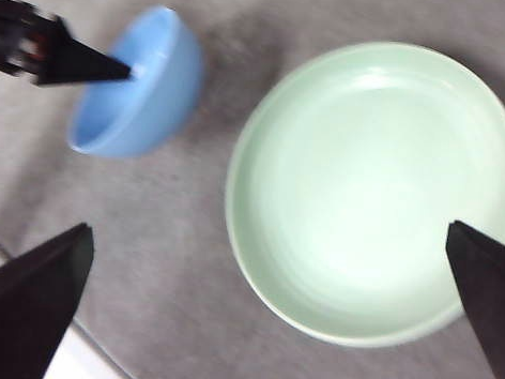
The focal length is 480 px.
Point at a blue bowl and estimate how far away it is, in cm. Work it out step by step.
Pixel: (169, 50)
Opposite edges: (102, 156), (186, 28)
Span in pixels = sqrt((186 - 102)**2 + (156 - 28)**2) = 153 px
True span ~ 11.8 cm
Depth = focal length * true span / span in pixels = 480 * 11.8 / 153 = 37.0 cm
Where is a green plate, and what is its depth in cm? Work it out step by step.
Pixel: (383, 143)
Opposite edges: (278, 315), (467, 69)
Span in pixels = sqrt((467 - 278)**2 + (315 - 69)**2) = 310 px
True span ~ 19.6 cm
Depth = focal length * true span / span in pixels = 480 * 19.6 / 310 = 30.3 cm
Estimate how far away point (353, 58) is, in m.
0.352
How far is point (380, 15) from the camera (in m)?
0.378
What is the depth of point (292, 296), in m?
0.321
